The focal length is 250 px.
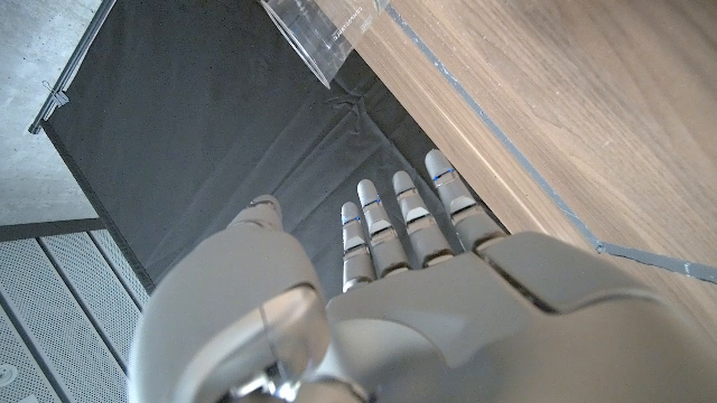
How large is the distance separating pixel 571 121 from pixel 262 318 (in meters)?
0.255

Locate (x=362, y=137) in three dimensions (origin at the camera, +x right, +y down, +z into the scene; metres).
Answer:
(0.023, -0.156, 0.596)

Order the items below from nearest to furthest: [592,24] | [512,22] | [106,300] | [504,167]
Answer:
1. [592,24]
2. [512,22]
3. [504,167]
4. [106,300]

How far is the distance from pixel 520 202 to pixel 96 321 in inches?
67.13

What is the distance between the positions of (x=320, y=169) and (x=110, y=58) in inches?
30.19

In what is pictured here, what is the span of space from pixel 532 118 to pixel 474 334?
0.250 m

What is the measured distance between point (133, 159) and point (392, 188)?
781mm

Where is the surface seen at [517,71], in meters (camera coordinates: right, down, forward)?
(0.138, -0.106, 0.209)

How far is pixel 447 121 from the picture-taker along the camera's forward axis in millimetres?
407

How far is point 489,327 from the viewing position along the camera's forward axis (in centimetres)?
5.4

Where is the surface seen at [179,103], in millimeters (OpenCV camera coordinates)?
(-496, -275, 714)

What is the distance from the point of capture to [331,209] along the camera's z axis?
0.616 metres

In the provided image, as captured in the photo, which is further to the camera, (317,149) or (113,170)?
(113,170)

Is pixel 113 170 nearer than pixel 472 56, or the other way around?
pixel 472 56

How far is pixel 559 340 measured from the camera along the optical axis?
49 millimetres

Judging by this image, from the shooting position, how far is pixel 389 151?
0.583 m

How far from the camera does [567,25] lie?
5.91 inches

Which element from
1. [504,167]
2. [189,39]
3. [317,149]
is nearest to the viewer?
[504,167]

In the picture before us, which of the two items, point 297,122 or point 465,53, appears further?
point 297,122

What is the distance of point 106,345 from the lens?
3.672 ft

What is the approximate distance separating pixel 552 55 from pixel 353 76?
48.7 cm

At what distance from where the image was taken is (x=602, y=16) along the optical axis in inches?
5.22

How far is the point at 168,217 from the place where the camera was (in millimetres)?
725
